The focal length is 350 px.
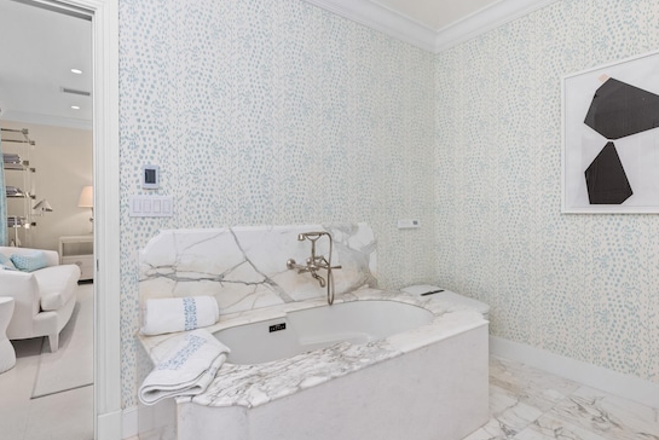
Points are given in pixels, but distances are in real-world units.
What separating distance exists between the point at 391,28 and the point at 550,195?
5.57ft

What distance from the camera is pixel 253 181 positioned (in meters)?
2.07

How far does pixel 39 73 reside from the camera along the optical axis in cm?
346

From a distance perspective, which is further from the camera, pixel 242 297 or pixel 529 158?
pixel 529 158

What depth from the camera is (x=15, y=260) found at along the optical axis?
362cm

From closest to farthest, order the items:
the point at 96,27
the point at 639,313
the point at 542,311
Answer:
the point at 96,27 < the point at 639,313 < the point at 542,311

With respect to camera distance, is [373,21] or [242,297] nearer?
[242,297]

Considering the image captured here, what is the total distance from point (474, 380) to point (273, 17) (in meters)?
2.34

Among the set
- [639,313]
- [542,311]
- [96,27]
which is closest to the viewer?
[96,27]

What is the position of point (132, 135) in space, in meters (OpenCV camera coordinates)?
(-0.97, -0.41, 1.71)

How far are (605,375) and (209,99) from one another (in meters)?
2.82

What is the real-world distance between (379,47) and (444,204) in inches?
54.0

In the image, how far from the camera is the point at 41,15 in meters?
2.46

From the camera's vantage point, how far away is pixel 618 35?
1991mm

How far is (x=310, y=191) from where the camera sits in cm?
230

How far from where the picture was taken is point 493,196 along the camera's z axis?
2618mm

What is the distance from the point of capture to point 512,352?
252 cm

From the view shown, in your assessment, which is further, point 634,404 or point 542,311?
point 542,311

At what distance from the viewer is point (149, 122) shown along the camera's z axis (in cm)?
176

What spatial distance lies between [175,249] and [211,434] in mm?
1033

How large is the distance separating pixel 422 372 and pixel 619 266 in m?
1.46

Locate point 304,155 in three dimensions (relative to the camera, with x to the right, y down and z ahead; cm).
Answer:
(-17, -42, 227)

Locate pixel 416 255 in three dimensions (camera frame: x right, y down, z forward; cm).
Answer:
(73, 30, 289)
